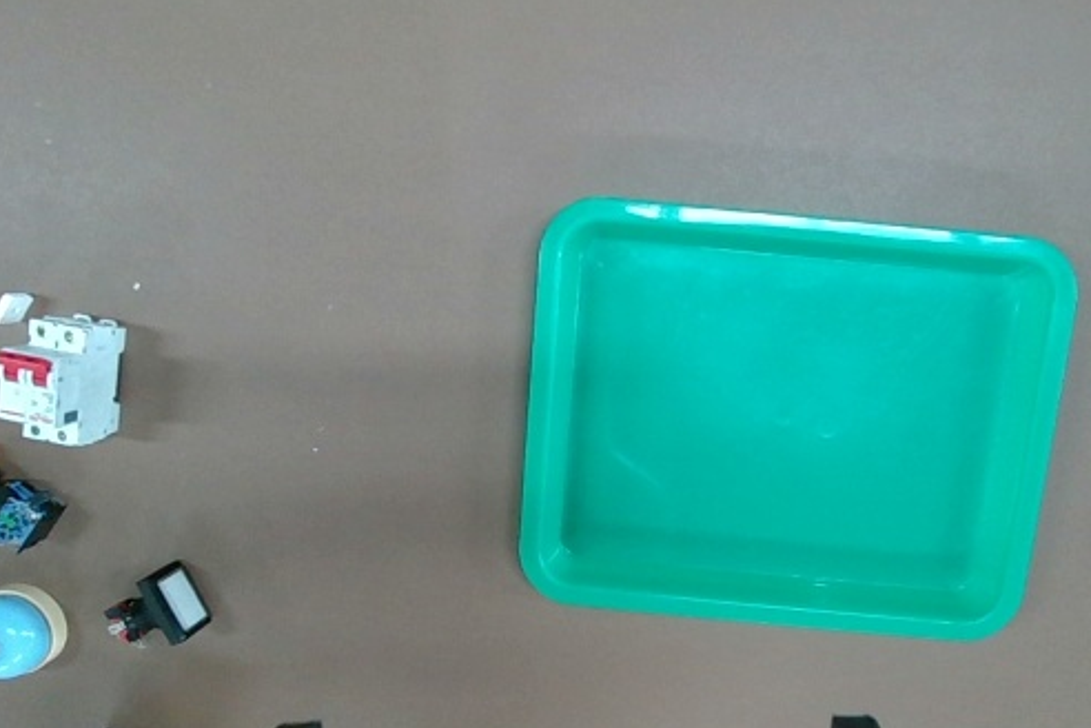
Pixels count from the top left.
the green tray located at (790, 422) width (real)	332 mm
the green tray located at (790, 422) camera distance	570 mm
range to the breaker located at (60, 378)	519 mm
